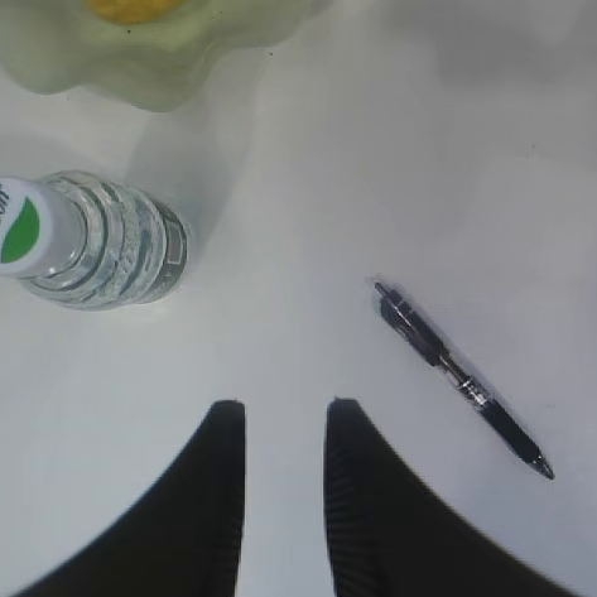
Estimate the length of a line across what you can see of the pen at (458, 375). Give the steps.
Physical size ≈ 13.9 cm
Edge pixels: (381, 296), (553, 472)
Apparent size = √((553 - 381)² + (472 - 296)²) = 246 px
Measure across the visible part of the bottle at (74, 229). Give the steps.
Physical size ≈ 5.2 cm
Edge pixels: (51, 301), (93, 175)
Apparent size = √((93 - 51)² + (301 - 175)²) = 133 px
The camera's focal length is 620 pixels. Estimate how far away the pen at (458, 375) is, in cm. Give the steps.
Depth = focal length · physical size / apparent size = 620 · 13.9 / 246 = 35.0 cm
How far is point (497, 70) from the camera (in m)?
0.358
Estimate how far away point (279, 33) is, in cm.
35.7
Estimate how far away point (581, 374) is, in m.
0.358
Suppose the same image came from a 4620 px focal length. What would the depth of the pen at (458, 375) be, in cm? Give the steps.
Depth = focal length · physical size / apparent size = 4620 · 13.9 / 246 = 261.0 cm
